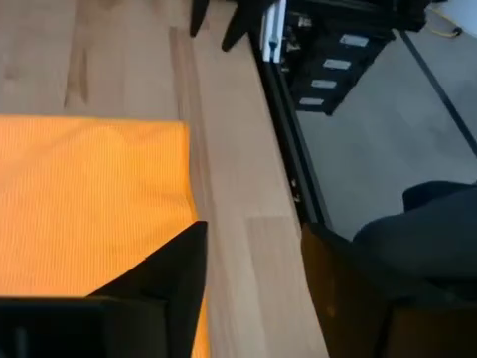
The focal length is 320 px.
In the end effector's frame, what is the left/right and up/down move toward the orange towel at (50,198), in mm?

The gripper should go 135mm left and 32mm down.

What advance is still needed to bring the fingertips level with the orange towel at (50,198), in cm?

10.9cm forward.

